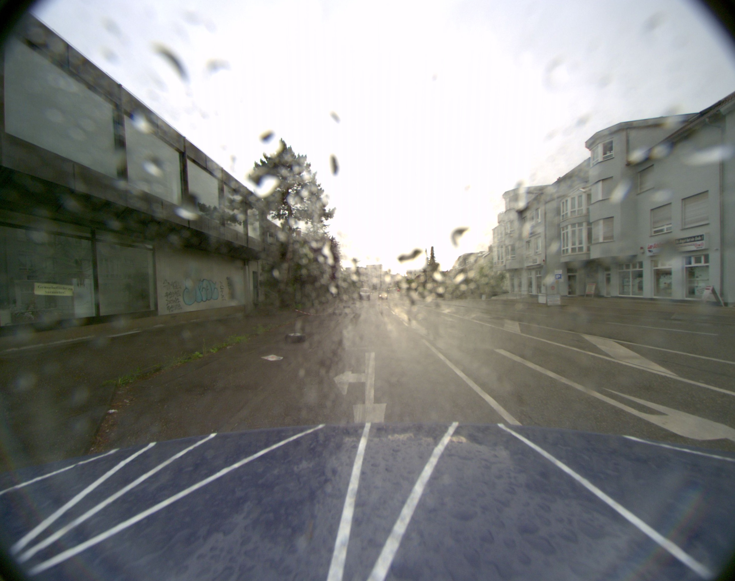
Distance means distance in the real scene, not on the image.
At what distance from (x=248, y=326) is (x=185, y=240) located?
4255 mm

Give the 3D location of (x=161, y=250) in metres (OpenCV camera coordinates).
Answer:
(-8.31, -1.69, 10.33)

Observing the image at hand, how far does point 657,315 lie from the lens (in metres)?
11.8

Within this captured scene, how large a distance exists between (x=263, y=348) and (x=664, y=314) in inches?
690

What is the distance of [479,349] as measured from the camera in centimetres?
698

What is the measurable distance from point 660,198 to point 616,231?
8.71 feet

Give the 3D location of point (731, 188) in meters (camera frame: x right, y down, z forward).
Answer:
(17.32, -5.01, 12.34)

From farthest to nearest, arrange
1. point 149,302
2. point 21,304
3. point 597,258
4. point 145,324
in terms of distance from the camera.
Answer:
point 597,258, point 149,302, point 145,324, point 21,304

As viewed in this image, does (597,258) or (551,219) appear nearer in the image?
(597,258)

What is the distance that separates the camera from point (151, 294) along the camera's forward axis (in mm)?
9942

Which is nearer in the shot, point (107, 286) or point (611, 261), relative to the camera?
point (107, 286)

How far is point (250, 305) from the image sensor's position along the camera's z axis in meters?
17.3

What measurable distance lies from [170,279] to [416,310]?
1521 cm

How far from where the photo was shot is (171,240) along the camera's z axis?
31.5 ft

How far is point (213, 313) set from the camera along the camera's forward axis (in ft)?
44.9

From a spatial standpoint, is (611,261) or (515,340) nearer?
(515,340)

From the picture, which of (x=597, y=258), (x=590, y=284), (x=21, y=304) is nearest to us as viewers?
(x=21, y=304)

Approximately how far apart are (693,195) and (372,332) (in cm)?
1897

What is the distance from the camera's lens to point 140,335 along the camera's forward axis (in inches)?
343

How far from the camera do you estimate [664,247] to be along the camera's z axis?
15497 millimetres

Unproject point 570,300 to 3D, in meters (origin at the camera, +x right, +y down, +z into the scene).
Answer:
(16.29, 0.61, 20.88)

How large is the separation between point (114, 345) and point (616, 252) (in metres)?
27.1

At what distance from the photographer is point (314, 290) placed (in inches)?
1075
